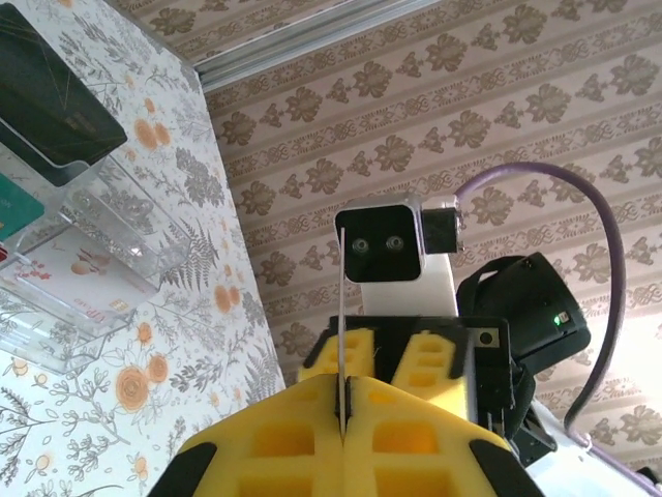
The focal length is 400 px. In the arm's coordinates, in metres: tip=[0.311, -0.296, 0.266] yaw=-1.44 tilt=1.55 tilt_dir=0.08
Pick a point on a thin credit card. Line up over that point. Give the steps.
Thin credit card: at (22, 209)
Going straight down, the gripper lands: left of the image
Offset right in the image ≈ -0.050 m (measured parallel to the ground, though from here the point appears right of the landing spot)
Offset up in the image ≈ 0.150 m
Image right, in the arm's axes = (cos(yaw), sin(yaw)) = (cos(-1.44), sin(-1.44)) = (0.130, -0.991)
Image up, in the arm's axes = (-sin(yaw), cos(yaw)) = (0.991, 0.130)
Move = offset right * image right + offset up * image up = -0.050 * (0.130, -0.991) + 0.150 * (0.991, 0.130) = (0.142, 0.069) m
Target = tip + move = (0.311, -0.296) + (0.142, 0.069) = (0.453, -0.227) m
Distance to move = sqrt(0.142^2 + 0.069^2) = 0.158 m
Already lined up (within 0.02 m)? 0.158 >= 0.02, so no
